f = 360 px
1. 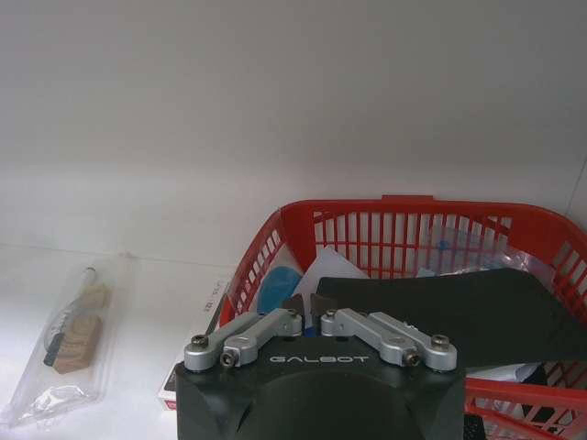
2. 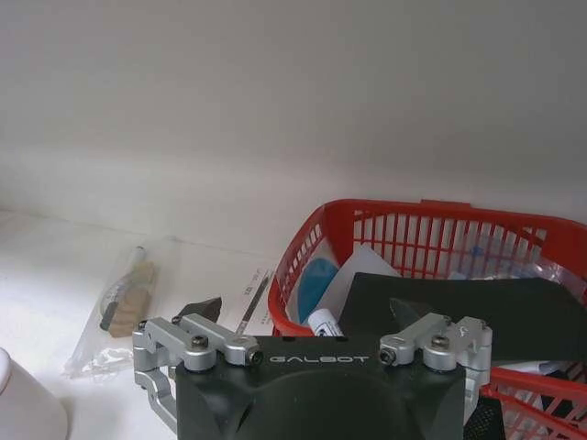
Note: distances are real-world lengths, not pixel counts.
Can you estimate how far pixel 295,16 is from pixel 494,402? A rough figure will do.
approx. 317 millimetres
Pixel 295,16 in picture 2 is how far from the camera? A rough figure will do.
approx. 301 millimetres
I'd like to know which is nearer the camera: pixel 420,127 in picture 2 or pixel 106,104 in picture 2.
pixel 420,127 in picture 2
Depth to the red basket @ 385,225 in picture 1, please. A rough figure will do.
approx. 353 millimetres
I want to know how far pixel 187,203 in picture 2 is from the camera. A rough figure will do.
approx. 487 millimetres
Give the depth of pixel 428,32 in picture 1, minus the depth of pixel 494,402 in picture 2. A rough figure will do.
38 millimetres
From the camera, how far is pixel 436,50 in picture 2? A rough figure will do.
approx. 276 millimetres
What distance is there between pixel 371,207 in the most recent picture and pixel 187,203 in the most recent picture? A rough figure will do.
approx. 251 millimetres
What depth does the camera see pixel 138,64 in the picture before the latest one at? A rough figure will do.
approx. 323 millimetres
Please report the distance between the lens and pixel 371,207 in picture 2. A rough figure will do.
approx. 372 millimetres
